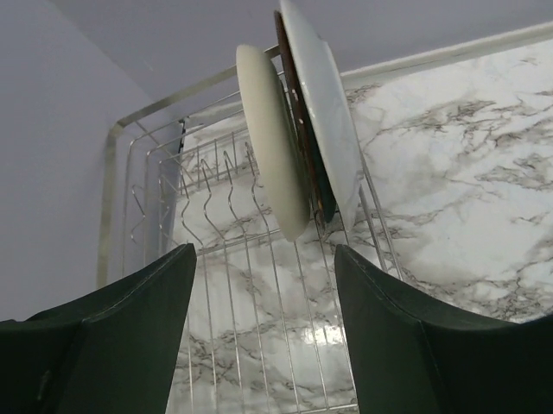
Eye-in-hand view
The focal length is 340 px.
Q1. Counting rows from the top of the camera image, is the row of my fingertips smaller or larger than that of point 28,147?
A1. larger

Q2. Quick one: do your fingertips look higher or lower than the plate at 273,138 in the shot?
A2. lower

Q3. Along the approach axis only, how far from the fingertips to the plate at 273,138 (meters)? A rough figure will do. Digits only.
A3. 0.13

